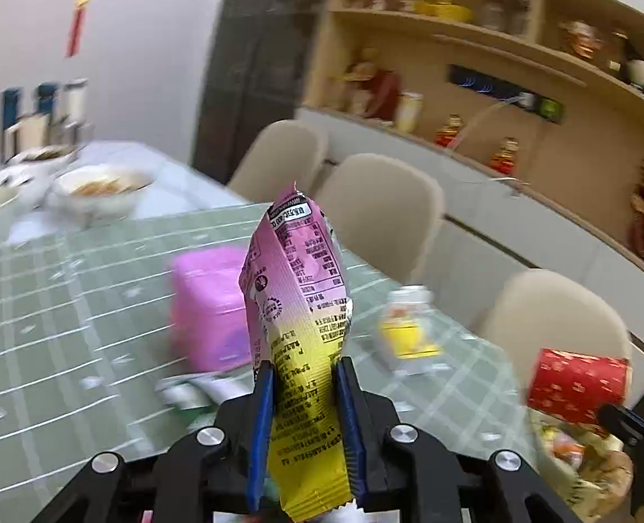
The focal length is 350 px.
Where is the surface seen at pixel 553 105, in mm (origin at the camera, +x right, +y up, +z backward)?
(824, 567, -926)

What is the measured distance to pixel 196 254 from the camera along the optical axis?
0.923 ft

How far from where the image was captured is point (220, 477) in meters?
0.063

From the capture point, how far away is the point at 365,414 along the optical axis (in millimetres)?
83

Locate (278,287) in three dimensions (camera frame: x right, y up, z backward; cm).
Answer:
(-1.5, -0.9, -12.1)

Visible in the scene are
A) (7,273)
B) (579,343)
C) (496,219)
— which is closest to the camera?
(7,273)

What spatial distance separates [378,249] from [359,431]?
3.082 ft

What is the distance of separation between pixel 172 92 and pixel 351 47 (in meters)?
1.068

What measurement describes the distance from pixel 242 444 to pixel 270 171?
4.389 feet

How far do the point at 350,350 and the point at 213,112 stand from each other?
183.9 cm

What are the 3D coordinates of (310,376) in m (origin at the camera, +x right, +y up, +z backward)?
(-0.004, -0.038, -0.109)

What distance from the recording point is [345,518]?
188 millimetres

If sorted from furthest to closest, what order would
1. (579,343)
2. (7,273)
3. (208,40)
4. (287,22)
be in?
(208,40), (287,22), (579,343), (7,273)

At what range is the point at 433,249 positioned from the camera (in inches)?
44.87

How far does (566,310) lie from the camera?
484 millimetres

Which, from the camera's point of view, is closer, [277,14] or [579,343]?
[579,343]

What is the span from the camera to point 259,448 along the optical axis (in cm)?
7.3

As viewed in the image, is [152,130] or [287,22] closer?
[287,22]

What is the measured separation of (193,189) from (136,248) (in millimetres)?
291

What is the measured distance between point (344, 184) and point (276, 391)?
1000mm

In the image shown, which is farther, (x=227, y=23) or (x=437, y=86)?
(x=227, y=23)

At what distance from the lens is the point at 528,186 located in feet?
3.641

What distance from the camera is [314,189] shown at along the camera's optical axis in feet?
4.119
